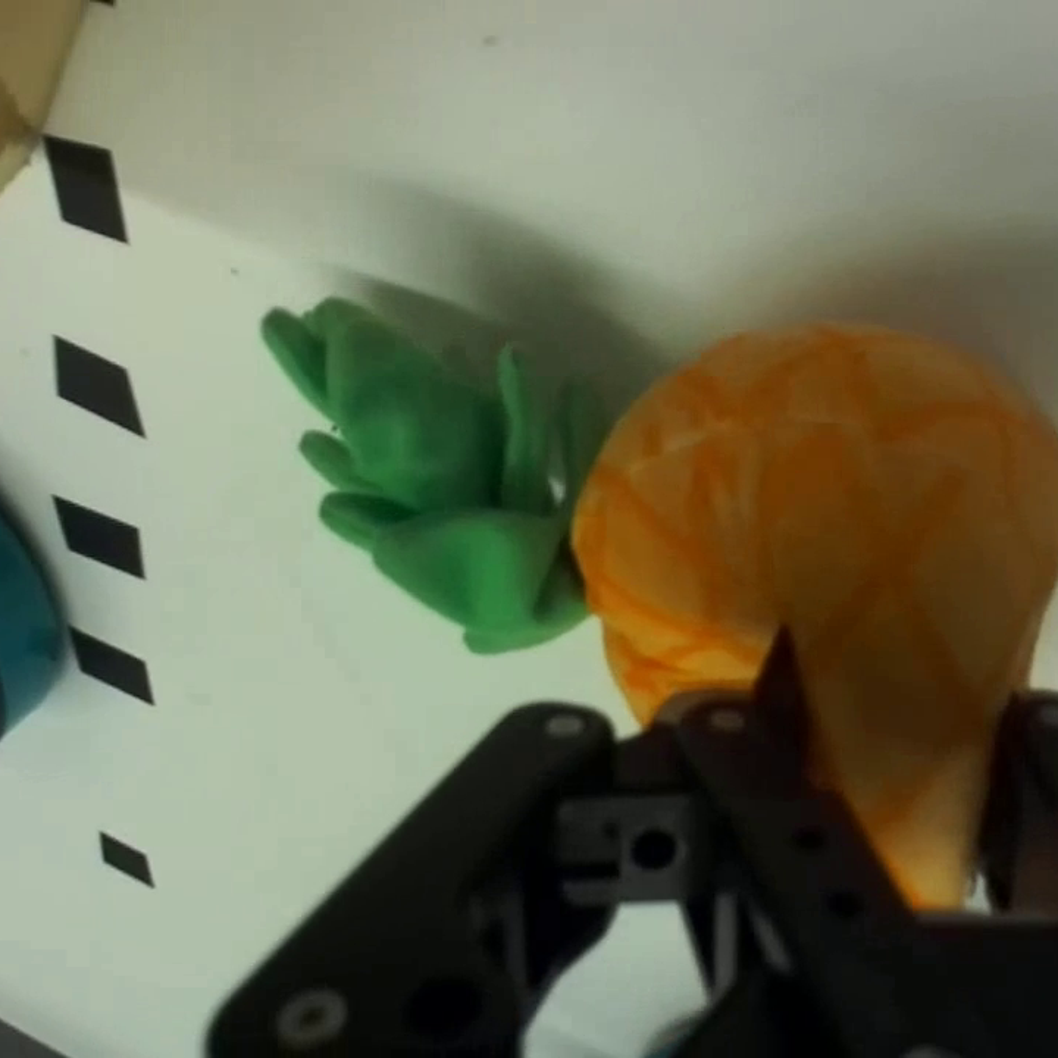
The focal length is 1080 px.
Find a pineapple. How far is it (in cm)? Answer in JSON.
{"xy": [801, 500], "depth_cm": 14.1}
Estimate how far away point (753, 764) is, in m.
0.116
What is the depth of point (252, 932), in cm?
38.1
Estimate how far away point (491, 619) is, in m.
0.184
